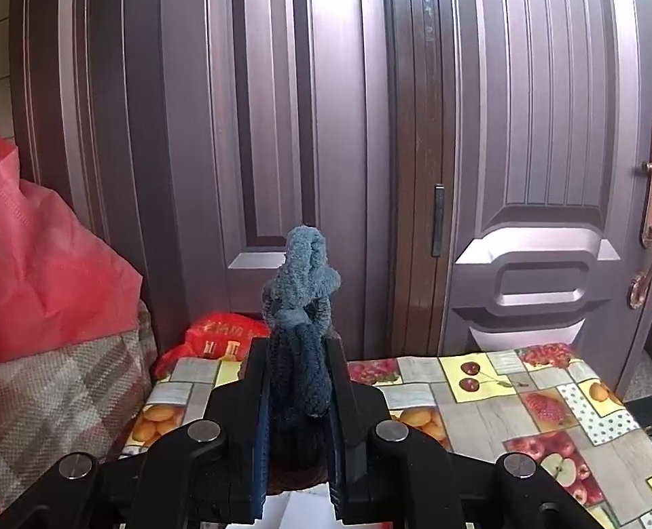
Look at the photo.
[request] Which object has the greater depth, the spot at pixel (5, 417) or the spot at pixel (322, 302)?
[reply] the spot at pixel (5, 417)
[request] Looking at this photo, what's the depth of the spot at pixel (626, 148)? Measure in inches.
[reply] 33.6 in
[request] Is the spot at pixel (225, 475) nearer to the camera than the spot at pixel (197, 258), or the other way round?
[reply] the spot at pixel (225, 475)
[request] i need the depth for the spot at pixel (585, 6)
Measure in inches.
[reply] 28.7 in
